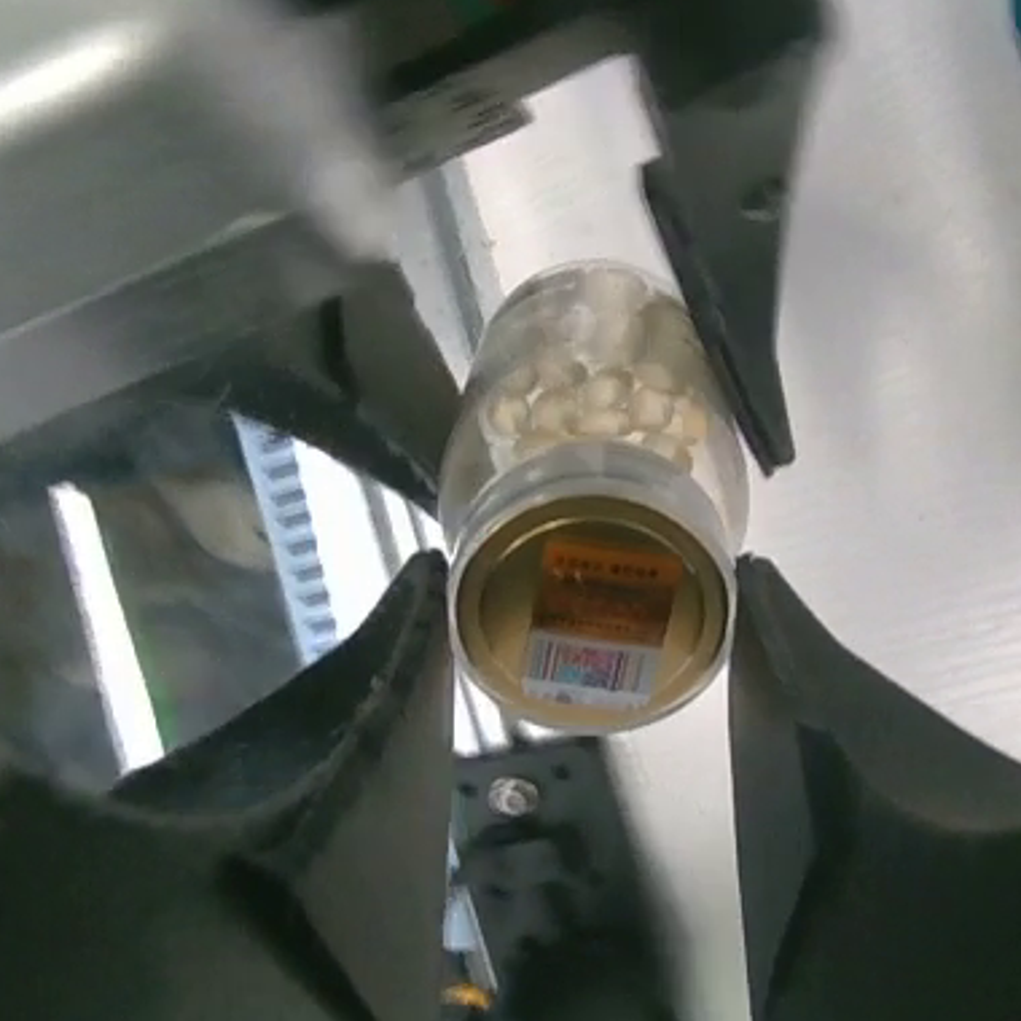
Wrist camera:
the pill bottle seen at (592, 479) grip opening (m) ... 0.048
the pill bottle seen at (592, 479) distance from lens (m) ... 0.136
